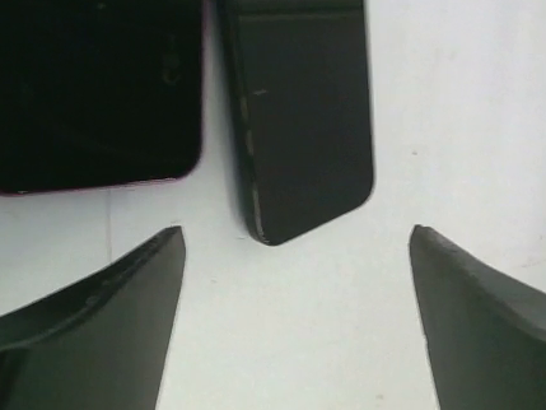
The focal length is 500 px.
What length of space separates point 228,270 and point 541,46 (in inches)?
10.33

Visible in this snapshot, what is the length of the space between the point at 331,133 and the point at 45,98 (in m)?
0.112

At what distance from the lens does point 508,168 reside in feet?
1.021

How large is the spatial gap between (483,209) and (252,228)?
173mm

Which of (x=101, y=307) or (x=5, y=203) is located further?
(x=5, y=203)

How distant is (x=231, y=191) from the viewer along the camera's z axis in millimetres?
190

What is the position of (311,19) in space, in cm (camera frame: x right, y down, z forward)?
(1.5, -7.3, 19.2)

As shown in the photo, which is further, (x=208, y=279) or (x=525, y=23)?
(x=525, y=23)

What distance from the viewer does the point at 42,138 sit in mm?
142

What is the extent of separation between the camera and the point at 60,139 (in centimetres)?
14.5

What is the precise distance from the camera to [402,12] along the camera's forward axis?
0.229m

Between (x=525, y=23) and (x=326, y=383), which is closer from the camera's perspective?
(x=326, y=383)

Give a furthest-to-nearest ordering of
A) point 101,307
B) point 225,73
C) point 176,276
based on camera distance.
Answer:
point 225,73 > point 176,276 > point 101,307

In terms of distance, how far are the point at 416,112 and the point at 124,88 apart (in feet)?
0.501

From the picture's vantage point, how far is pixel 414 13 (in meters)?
0.234

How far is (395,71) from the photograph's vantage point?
0.763 ft

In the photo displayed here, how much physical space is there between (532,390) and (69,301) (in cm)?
7.9

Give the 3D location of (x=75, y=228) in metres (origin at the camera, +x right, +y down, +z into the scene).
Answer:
(-0.061, 0.007, 0.159)

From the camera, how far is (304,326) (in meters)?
0.226

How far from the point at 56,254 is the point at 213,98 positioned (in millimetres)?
72

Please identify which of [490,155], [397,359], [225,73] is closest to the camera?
[225,73]

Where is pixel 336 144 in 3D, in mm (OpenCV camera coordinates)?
(28, -26, 212)

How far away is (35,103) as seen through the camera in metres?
0.139
